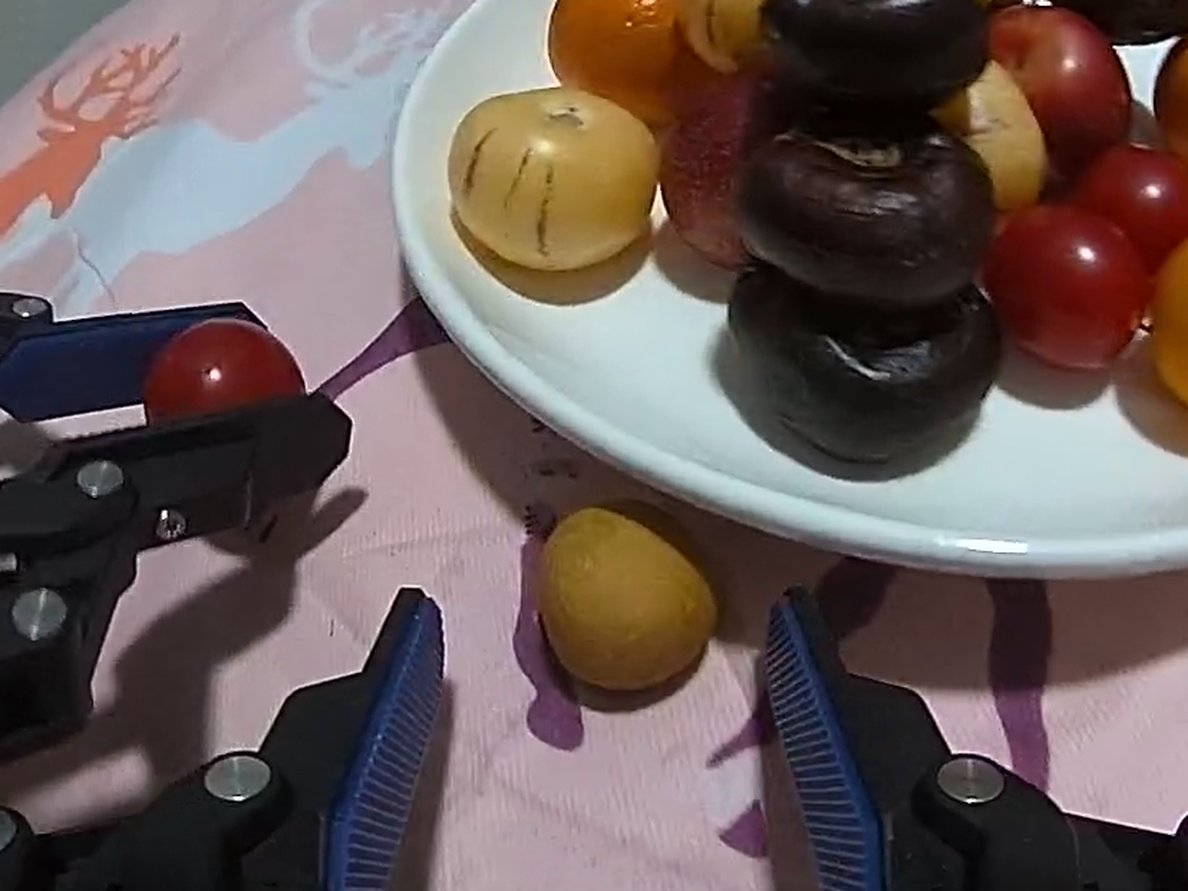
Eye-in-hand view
If the image is cropped to the columns between its left edge and the small tan round fruit near <621, 586>'s center, is the red tomato near <215, 365>'s center inside the crop? -> yes
If a robot sorting these two by position mixed up its rule and ordered them right-to-left instead of left-to-right, which comes first, the red tomato near <215, 365> or the small tan round fruit near <621, 586>? -> the small tan round fruit
